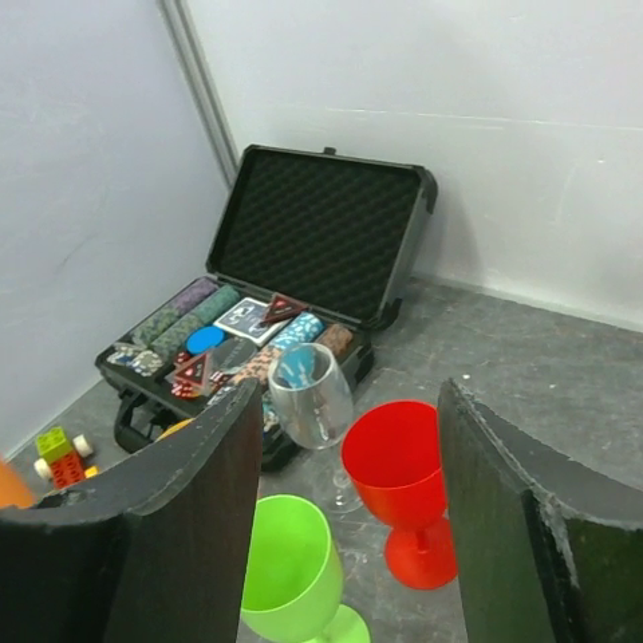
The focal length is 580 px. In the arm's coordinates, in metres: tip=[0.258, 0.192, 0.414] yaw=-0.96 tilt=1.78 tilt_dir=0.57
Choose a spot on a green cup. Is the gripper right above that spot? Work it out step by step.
Green cup: pixel (294, 612)
Spot straight below the gripper: below the picture
Error right in the picture ~ -0.090 m
Error up in the picture ~ 0.065 m
Picture right, in the arm's axes = (cos(yaw), sin(yaw)) = (cos(-0.96), sin(-0.96)) = (0.574, -0.819)
Picture up, in the arm's axes = (-sin(yaw), cos(yaw)) = (0.819, 0.574)
Move = error right * picture right + error up * picture up = -0.090 * (0.574, -0.819) + 0.065 * (0.819, 0.574) = (0.002, 0.111) m
New position = tip + move = (0.258, 0.192) + (0.002, 0.111) = (0.260, 0.303) m
Length of the move = sqrt(0.002**2 + 0.111**2) = 0.111 m
Lined up (within 0.02 m)? 0.111 >= 0.02, so no
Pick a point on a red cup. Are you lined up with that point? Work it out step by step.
Red cup: pixel (393, 461)
Spot straight below the gripper: below the picture
Error right in the picture ~ -0.026 m
Error up in the picture ~ 0.204 m
Picture right, in the arm's axes = (cos(yaw), sin(yaw)) = (cos(-0.96), sin(-0.96)) = (0.574, -0.819)
Picture up, in the arm's axes = (-sin(yaw), cos(yaw)) = (0.819, 0.574)
Move = error right * picture right + error up * picture up = -0.026 * (0.574, -0.819) + 0.204 * (0.819, 0.574) = (0.152, 0.138) m
New position = tip + move = (0.258, 0.192) + (0.152, 0.138) = (0.410, 0.330) m
Length of the move = sqrt(0.152**2 + 0.138**2) = 0.205 m
Lined up (within 0.02 m)? 0.205 >= 0.02, so no
